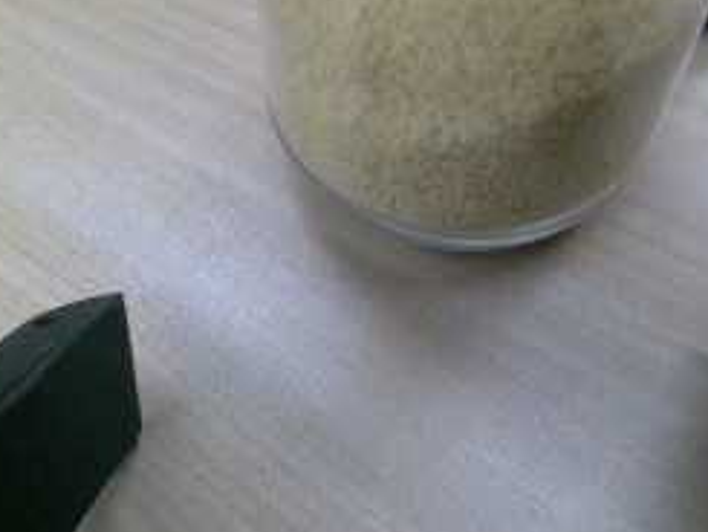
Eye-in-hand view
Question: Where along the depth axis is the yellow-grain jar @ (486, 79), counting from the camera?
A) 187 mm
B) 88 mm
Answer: B)

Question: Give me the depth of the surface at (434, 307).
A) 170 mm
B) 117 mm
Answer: B)

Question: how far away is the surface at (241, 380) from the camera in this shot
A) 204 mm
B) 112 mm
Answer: B)

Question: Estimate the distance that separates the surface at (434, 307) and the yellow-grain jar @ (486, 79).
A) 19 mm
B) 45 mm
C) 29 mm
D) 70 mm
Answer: B)

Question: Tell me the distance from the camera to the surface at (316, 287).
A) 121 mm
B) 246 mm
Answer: A)

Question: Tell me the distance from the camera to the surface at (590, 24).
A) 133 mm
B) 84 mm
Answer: B)

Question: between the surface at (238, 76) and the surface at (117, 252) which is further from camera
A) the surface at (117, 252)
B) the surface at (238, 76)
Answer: B)

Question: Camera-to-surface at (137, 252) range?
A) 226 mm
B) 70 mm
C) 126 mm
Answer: C)

